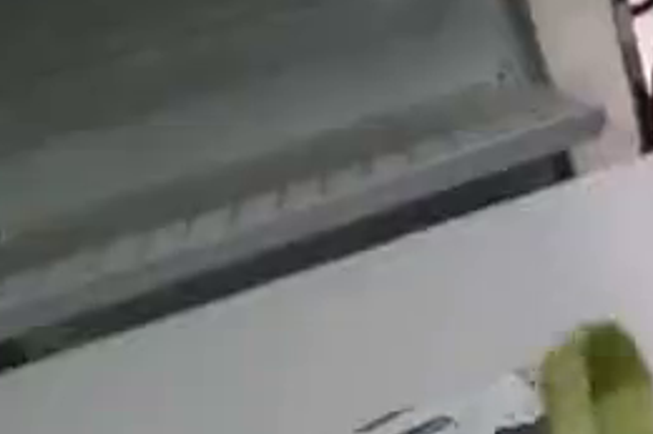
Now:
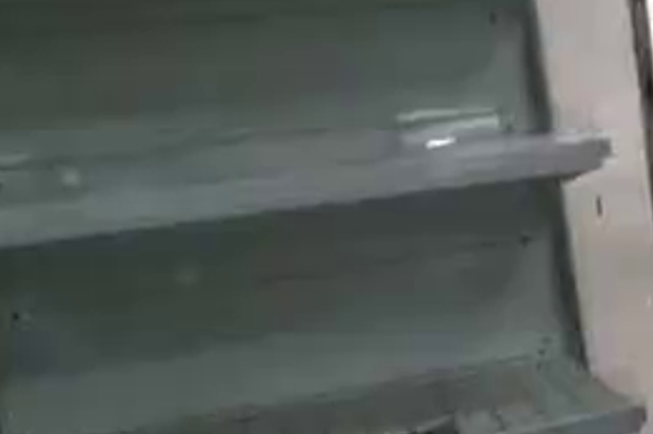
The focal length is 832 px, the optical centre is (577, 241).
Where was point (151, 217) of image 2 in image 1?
out of view
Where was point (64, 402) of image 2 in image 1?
[14, 185]
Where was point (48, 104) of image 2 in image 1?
out of view
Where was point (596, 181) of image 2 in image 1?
out of view
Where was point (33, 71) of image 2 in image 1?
out of view
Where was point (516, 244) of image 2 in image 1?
out of view
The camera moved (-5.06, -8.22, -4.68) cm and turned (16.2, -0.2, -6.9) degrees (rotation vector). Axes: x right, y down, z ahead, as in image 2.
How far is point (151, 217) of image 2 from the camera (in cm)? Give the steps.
Match in image 1: out of view, so can't triangulate
Estimated depth ≈ 95.8 cm
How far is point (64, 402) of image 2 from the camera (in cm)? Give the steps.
Match in image 1: (14, 185)
Lens distortion: too large to triangulate
Estimated depth ≈ 124.2 cm
